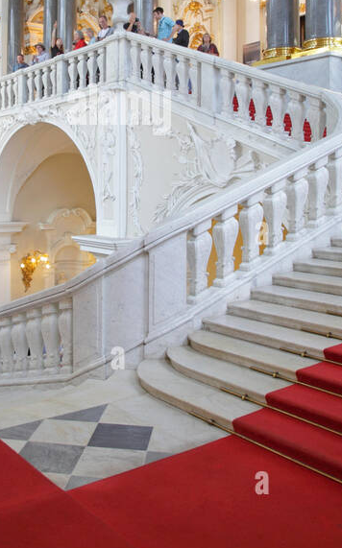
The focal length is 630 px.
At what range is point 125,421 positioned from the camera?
3.90m

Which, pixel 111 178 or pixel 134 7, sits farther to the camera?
pixel 134 7

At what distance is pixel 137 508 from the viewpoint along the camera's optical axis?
2.88 m

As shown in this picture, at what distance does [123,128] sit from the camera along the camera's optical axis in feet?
28.4

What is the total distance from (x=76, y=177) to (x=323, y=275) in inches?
414

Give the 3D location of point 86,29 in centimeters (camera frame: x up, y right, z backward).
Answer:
(943, -322, -2263)

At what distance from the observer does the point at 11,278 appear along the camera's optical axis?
1393 centimetres

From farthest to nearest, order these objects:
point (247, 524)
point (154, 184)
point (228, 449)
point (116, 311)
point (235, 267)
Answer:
point (154, 184), point (235, 267), point (116, 311), point (228, 449), point (247, 524)

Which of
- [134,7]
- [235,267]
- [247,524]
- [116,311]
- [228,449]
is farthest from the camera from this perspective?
[134,7]

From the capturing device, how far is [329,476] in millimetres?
3195

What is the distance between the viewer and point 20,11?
20.6m

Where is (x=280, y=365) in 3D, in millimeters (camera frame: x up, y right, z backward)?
(-526, 667, -4126)

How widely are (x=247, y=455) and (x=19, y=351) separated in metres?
3.27

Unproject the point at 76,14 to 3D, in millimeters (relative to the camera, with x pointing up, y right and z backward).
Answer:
(7770, -2823, -17515)

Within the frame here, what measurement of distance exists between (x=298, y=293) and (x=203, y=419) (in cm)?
152

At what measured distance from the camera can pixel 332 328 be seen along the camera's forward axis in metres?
4.34

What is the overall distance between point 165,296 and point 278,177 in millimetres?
1412

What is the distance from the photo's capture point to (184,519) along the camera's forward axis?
281 cm

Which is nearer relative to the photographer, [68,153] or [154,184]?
[154,184]

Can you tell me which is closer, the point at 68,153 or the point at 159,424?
the point at 159,424

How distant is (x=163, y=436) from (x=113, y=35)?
6394 millimetres

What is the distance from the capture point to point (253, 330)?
181 inches

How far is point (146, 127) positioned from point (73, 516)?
21.5 ft
